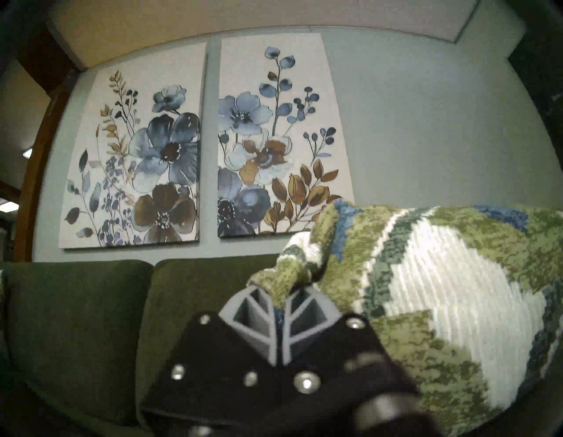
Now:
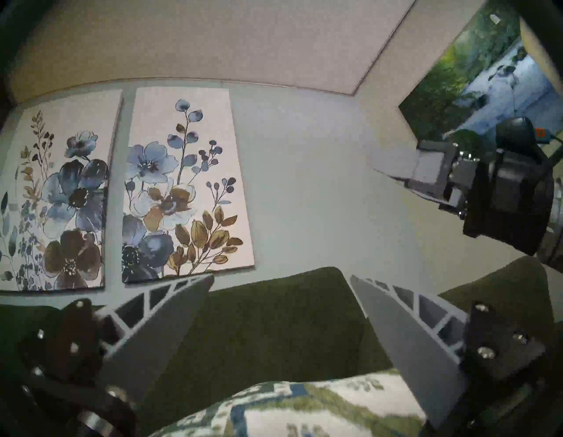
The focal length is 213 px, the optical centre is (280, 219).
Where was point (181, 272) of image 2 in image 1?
[278, 229]
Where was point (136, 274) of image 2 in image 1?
[232, 229]
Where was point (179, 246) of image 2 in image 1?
[276, 201]
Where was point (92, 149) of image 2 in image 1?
[181, 102]
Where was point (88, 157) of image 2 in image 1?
[178, 111]
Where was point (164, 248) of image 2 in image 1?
[261, 203]
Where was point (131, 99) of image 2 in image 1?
[217, 51]
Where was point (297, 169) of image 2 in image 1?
[406, 119]
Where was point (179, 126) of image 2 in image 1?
[270, 74]
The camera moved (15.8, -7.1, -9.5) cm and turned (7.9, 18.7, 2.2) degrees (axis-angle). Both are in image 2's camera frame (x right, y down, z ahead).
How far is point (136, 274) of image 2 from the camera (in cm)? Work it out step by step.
Same point in image 1: (232, 229)
Lens distortion: too large to triangulate
Depth ~ 88.4 cm
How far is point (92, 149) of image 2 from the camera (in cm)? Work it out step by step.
Same point in image 1: (181, 102)
Lens distortion: too large to triangulate
Depth ~ 99.5 cm
